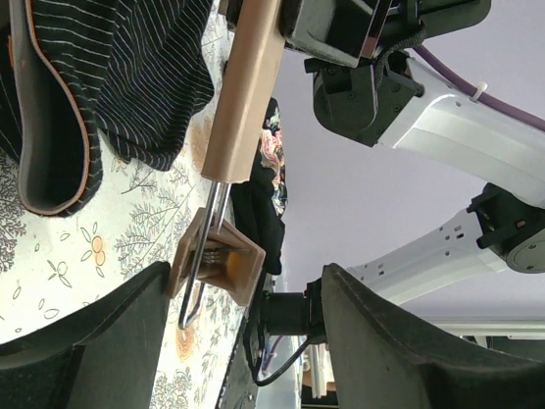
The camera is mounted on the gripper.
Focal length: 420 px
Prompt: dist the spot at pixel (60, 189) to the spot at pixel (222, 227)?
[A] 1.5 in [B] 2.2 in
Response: B

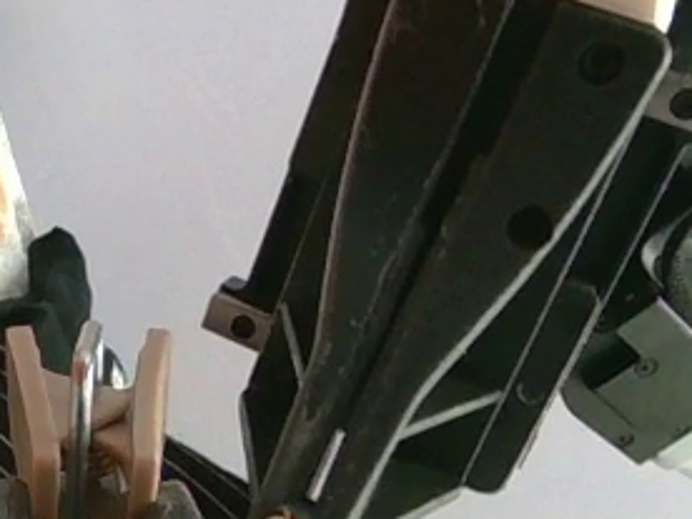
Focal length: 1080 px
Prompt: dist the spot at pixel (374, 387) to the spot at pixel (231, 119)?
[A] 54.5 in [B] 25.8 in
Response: B

